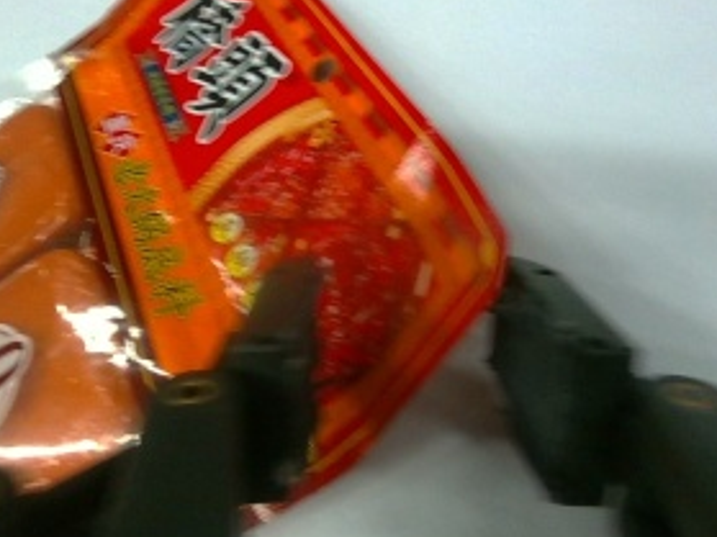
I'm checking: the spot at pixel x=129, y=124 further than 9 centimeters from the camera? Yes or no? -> Yes
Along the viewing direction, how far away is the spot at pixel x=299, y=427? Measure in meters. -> 0.080 meters
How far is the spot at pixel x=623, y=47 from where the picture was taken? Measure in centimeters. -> 15.0 centimeters
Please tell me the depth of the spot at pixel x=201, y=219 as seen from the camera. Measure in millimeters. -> 150 millimeters
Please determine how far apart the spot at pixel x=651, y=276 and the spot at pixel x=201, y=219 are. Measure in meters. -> 0.110 meters
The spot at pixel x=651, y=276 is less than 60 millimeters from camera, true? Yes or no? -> No
